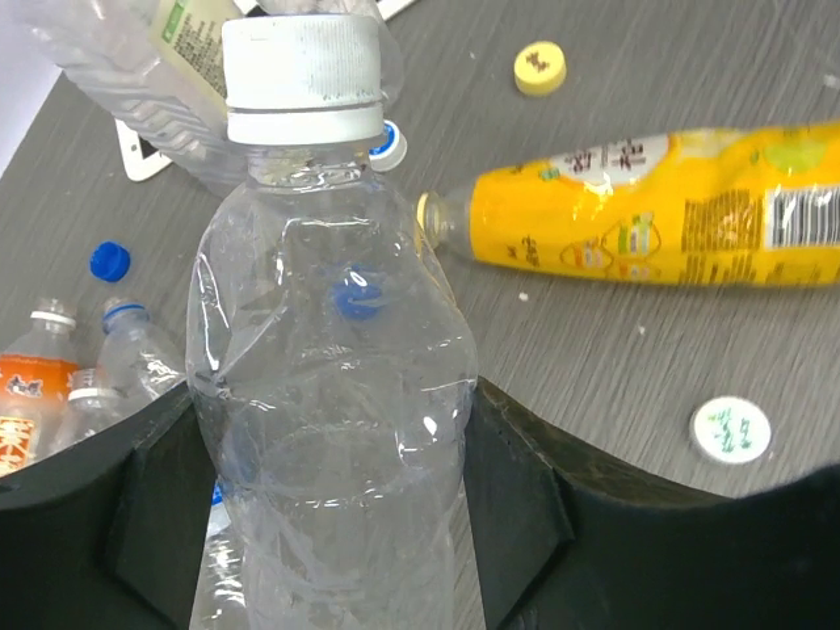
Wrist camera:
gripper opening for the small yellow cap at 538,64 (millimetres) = 30
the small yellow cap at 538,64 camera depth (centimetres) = 34.2
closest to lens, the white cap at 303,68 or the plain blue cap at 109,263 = white cap
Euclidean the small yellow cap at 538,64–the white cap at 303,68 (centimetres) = 30.7
